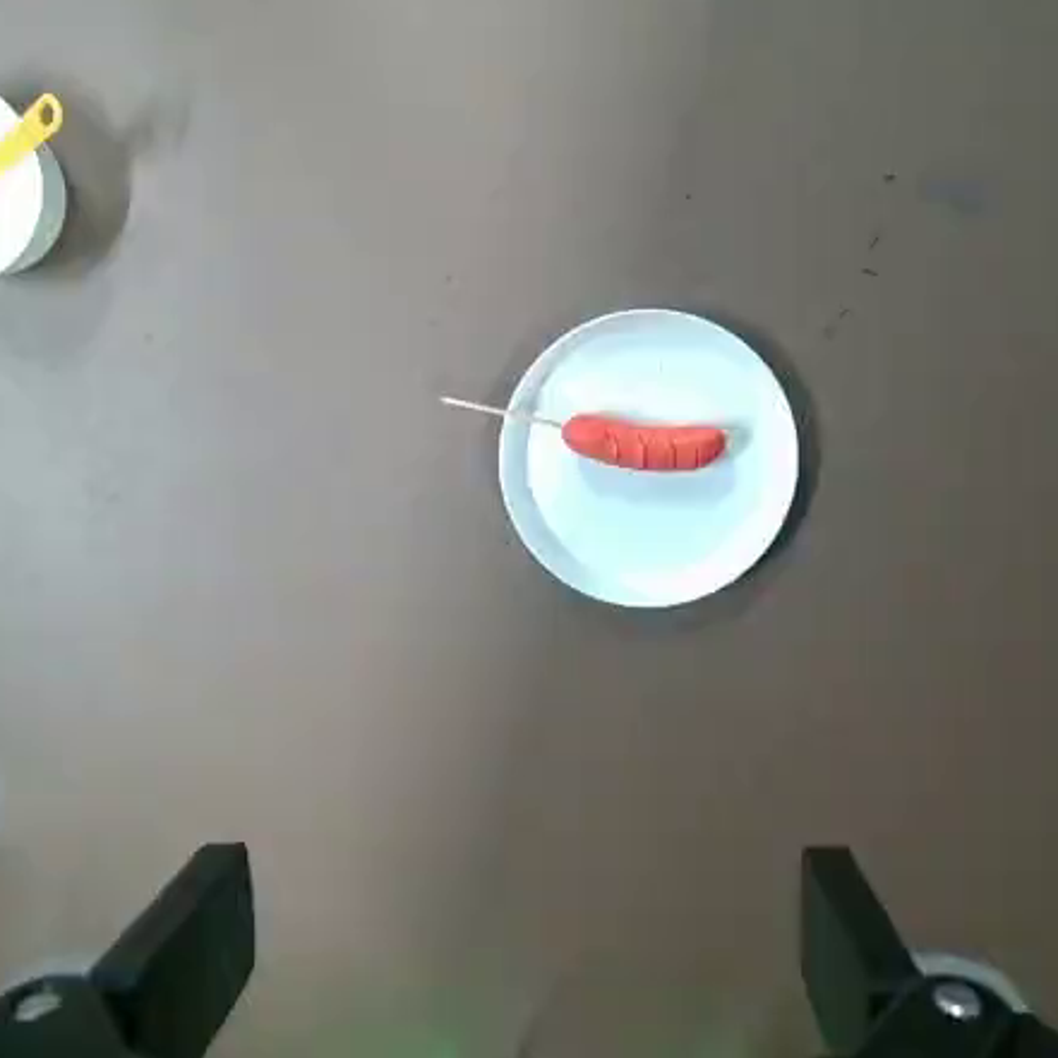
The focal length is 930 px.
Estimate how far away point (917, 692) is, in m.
0.61
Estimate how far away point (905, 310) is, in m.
0.57
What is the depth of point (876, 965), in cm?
10.6
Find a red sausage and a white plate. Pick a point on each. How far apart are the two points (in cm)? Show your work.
Red sausage: at (624, 442), depth ≈ 55.9 cm
White plate: at (632, 538), depth ≈ 59.6 cm
Difference across the image ≈ 5.8 cm
Depth difference = 59.6 - 55.9 = 3.7 cm
Straight-line distance = √(difference across the image² + depth difference²) = √(5.8² + 3.7²) = 6.9 cm
